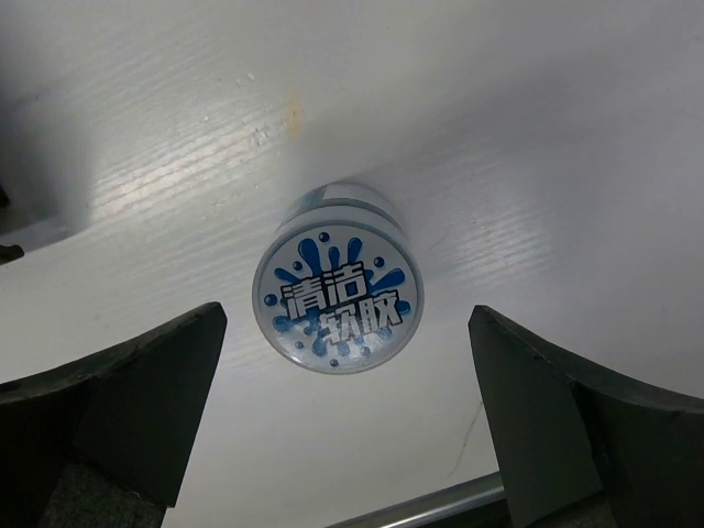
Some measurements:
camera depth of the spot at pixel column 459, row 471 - 281mm
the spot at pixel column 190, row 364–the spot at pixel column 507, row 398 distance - 87mm
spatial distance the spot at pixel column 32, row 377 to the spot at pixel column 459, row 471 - 262mm
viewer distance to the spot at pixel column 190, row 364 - 122mm
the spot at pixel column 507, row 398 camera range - 112mm
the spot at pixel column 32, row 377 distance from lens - 85mm
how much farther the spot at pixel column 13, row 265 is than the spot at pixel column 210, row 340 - 89mm
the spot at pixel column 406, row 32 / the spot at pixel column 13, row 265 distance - 233mm
